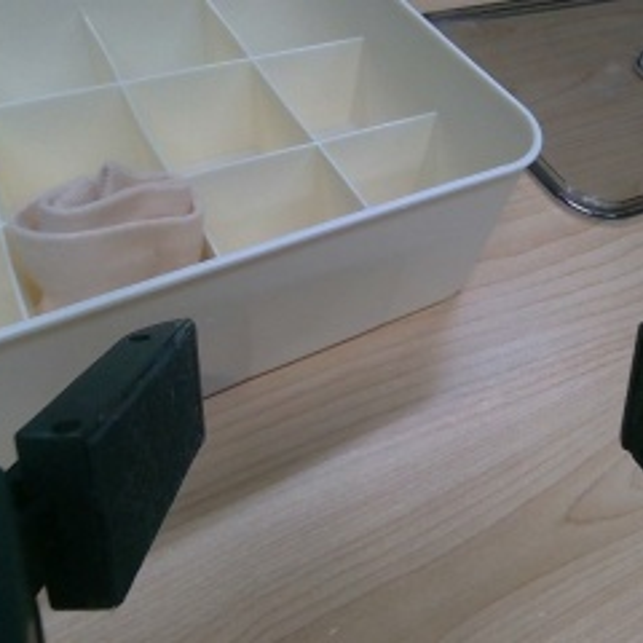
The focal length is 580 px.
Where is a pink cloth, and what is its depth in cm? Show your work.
Pixel: (108, 231)
Edge pixels: (14, 258), (195, 198)
Span in the image = √((195 - 14)² + (258 - 198)²) = 191 px
Real span ≈ 5.6 cm
Distance = focal length · real span / span in the image = 580 · 5.6 / 191 = 17.0 cm
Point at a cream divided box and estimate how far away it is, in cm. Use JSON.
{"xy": [349, 146], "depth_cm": 23.5}
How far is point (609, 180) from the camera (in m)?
0.312
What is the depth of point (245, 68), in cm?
25.6
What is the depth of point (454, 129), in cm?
24.1
